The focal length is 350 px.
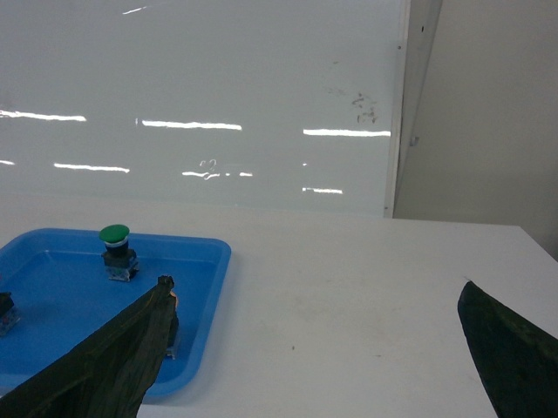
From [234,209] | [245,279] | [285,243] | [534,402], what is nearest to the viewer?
[534,402]

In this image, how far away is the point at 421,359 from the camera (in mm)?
406

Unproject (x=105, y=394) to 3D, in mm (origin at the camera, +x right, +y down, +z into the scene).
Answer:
(-36, 35, 69)

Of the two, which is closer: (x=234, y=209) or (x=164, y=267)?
(x=164, y=267)

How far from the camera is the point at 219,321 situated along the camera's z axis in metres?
0.435

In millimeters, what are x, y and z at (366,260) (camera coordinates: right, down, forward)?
(132, 69, 563)

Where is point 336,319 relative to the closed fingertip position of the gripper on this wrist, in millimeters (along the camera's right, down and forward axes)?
(58, 109, 350)

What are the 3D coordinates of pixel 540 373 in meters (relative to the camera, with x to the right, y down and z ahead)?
(0.053, 0.032, 0.072)

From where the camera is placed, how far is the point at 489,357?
86 mm

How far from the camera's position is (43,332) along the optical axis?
1.318 feet

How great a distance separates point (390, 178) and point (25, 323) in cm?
62.3

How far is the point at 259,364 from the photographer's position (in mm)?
388

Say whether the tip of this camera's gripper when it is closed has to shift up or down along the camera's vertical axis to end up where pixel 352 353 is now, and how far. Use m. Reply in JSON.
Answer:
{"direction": "down", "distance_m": 0.137}

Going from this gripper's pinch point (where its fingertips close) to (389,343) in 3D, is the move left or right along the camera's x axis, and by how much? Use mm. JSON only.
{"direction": "right", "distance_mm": 119}

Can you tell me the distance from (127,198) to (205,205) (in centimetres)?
16.0

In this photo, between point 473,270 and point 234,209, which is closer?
point 473,270

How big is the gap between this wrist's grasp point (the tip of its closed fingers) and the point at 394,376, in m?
0.342

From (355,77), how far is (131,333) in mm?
682

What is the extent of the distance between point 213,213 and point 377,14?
0.485 m

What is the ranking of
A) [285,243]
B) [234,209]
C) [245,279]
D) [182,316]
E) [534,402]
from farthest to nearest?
[234,209], [285,243], [245,279], [182,316], [534,402]

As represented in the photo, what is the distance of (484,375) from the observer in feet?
0.291

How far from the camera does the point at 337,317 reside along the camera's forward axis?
17.91 inches

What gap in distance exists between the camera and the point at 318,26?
65.0cm

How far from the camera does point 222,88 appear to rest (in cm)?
67.1

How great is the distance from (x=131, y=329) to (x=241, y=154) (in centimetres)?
63.4

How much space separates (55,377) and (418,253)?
0.586 meters
